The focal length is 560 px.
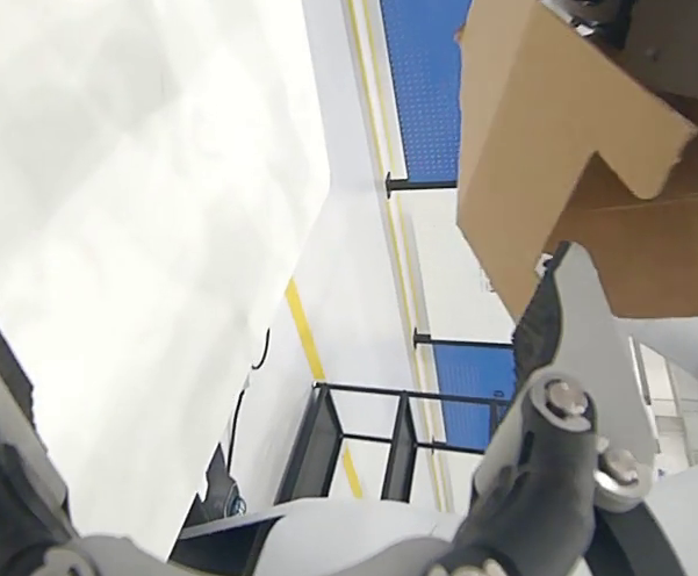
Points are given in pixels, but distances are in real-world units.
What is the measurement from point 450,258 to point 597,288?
12.424 feet

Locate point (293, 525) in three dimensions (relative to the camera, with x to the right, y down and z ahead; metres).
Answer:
(-0.066, 0.274, 0.672)

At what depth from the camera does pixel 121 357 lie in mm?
354

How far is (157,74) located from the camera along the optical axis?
37.4 centimetres

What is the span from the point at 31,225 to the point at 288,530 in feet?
1.70

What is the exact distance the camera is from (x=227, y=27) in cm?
47.7

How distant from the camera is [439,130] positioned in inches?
134.18

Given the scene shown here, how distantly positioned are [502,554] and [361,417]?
9.145 feet

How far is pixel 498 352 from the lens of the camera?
390.9cm

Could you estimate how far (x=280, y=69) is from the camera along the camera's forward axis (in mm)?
608

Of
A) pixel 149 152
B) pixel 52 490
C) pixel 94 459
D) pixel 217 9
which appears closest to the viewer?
pixel 52 490

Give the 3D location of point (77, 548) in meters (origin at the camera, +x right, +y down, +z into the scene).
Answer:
(-0.031, 0.030, 0.062)

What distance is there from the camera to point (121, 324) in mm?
352

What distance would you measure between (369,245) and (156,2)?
2902mm

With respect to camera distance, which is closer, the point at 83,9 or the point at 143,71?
the point at 83,9

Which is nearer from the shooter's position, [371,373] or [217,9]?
[217,9]

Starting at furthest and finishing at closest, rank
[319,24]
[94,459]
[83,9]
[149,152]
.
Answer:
[319,24] > [149,152] > [94,459] > [83,9]

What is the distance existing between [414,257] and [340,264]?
121.2 centimetres

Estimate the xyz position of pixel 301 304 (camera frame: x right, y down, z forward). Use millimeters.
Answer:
(-197, 69, 2319)

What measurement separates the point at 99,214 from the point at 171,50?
151 millimetres

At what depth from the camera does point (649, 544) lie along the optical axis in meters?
0.08

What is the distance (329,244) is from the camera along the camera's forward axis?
264.3 cm

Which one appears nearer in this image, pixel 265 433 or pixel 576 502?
pixel 576 502
